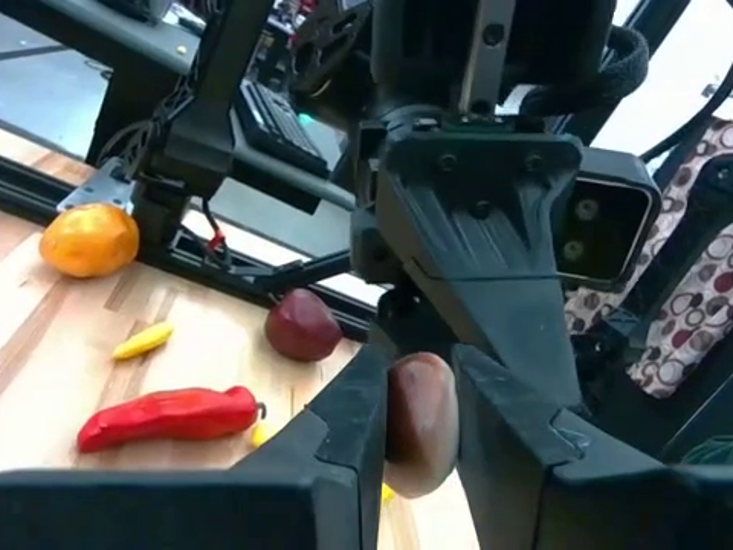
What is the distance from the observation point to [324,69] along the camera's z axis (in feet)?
0.831

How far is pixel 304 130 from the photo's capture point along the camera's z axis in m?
1.009

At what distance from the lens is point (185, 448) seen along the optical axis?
355 millimetres

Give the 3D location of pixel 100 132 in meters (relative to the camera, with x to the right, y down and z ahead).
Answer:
(-0.425, -0.228, 0.792)

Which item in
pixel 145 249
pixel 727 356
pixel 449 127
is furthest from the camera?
pixel 727 356

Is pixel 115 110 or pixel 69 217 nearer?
pixel 69 217

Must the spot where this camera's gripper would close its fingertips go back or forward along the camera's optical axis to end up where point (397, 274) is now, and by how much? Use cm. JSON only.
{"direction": "forward", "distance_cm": 7.4}

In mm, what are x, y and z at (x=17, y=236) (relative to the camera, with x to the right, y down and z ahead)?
(-322, -36, 457)

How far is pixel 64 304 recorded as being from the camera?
0.414 meters

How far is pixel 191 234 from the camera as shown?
1.868 ft

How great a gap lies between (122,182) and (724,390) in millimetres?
2280

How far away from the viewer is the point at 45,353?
1.188 feet

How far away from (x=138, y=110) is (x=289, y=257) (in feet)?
1.162

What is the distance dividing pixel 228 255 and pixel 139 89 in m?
0.389

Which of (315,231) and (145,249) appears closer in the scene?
(145,249)

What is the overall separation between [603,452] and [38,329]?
42.4 cm

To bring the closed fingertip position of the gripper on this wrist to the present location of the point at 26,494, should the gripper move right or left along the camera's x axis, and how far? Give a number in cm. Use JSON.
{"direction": "left", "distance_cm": 3.6}

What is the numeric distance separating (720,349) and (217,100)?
2.264m

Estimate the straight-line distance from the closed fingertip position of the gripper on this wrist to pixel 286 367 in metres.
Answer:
0.401

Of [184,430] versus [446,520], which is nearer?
[184,430]

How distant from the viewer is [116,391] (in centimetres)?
36.7

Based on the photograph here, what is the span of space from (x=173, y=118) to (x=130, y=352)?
8.49 inches

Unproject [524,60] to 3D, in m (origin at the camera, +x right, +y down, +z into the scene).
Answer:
(0.047, -0.064, 0.147)

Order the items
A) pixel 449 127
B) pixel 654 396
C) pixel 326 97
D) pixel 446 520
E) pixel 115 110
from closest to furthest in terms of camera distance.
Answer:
pixel 449 127 < pixel 326 97 < pixel 446 520 < pixel 115 110 < pixel 654 396

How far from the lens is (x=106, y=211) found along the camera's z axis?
452 mm

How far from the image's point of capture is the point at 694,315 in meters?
2.015

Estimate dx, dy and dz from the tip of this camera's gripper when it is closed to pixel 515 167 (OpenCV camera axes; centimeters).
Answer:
(2.8, -4.9, 2.3)
